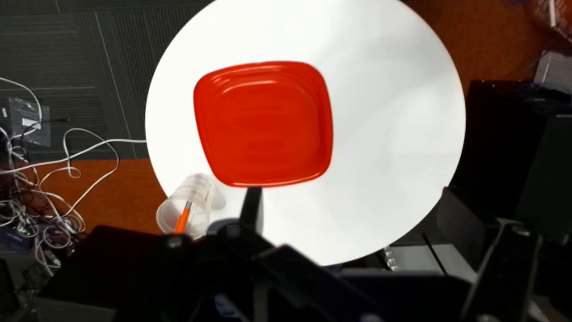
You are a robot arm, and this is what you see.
- Range to the spot at (27,118)? In m, please. No need to be exact.
- Approximately 1.3 m.
- Range to the spot at (103,175)? In m, please. No need to be exact.
- Approximately 1.4 m.
- Range to the spot at (295,33)? In m, please. No need to be exact.
- Approximately 0.6 m.
